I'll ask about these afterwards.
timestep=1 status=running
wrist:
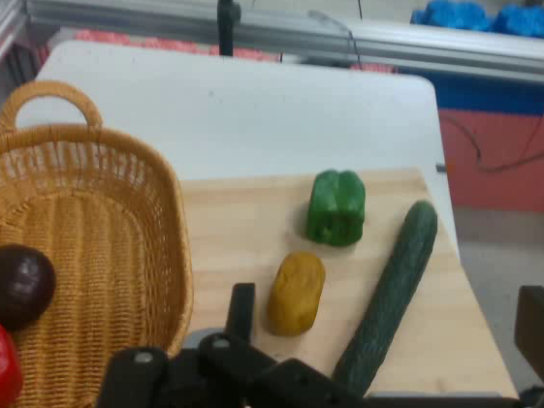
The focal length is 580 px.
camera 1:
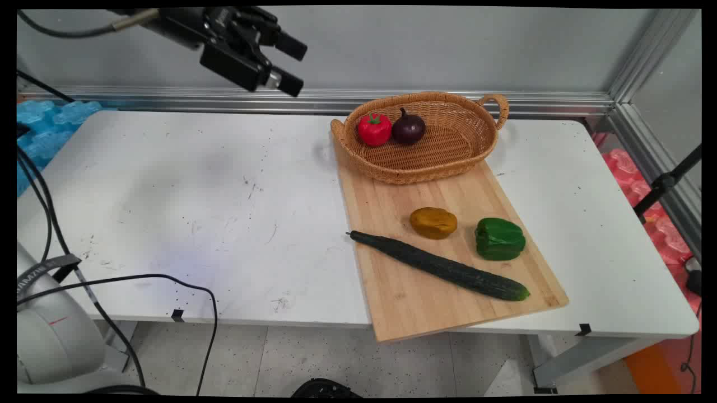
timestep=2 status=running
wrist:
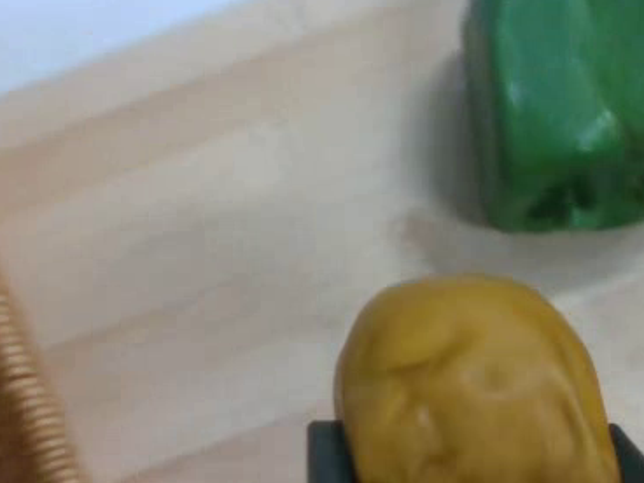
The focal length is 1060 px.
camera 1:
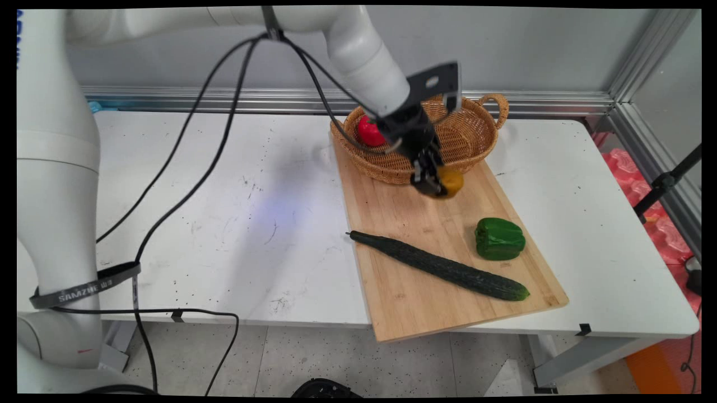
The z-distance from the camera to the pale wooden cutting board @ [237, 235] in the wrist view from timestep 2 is 34 centimeters.
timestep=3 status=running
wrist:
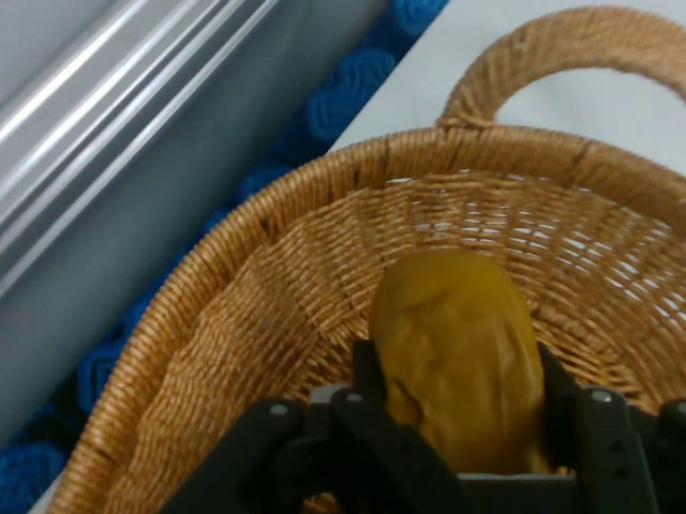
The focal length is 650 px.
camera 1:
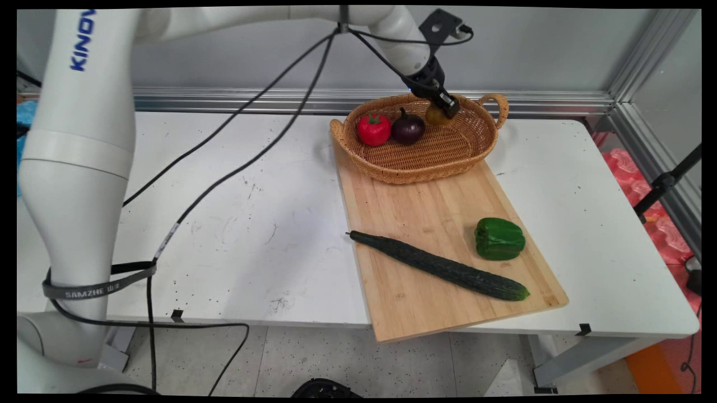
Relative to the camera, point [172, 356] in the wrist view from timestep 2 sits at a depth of 33 centimeters.
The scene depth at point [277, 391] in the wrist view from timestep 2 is 33 centimeters.
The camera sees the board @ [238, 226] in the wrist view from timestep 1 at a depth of 68 centimeters.
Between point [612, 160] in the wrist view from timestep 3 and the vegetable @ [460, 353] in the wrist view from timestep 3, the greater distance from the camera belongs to point [612, 160] in the wrist view from timestep 3.
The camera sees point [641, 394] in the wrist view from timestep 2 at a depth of 32 centimeters.
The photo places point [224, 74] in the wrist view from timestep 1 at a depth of 88 centimeters.
